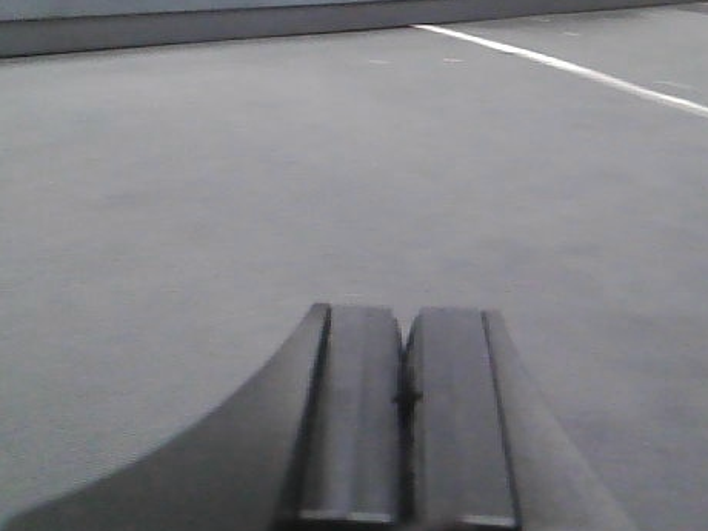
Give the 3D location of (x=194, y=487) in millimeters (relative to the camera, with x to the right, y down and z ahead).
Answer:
(-16, 22, 81)

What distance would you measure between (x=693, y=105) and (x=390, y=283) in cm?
51.2

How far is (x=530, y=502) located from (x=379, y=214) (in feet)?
1.510

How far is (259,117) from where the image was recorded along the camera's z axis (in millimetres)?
739

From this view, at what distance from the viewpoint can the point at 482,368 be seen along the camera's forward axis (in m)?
0.109

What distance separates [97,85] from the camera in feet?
2.683

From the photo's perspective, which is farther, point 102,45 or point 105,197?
point 102,45

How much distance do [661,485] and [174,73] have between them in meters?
0.723

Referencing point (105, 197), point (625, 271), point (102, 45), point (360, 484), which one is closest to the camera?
point (360, 484)

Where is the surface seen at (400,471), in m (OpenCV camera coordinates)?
(0.006, 0.024, 0.092)

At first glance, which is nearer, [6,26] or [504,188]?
[504,188]

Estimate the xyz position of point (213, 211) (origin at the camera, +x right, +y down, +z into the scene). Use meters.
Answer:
(-0.099, -0.038, 0.540)

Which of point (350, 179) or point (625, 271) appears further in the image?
point (350, 179)

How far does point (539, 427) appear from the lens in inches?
3.87

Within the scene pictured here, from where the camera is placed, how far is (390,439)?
3.85 inches

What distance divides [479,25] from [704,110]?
1.630 feet

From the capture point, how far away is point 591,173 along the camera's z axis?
1.980ft

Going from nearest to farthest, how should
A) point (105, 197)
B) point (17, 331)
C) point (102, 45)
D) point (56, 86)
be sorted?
1. point (17, 331)
2. point (105, 197)
3. point (56, 86)
4. point (102, 45)

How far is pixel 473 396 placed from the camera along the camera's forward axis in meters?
0.102

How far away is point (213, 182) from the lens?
0.587 m

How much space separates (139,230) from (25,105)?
0.327 m

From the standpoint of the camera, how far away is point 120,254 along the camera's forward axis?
1.576ft
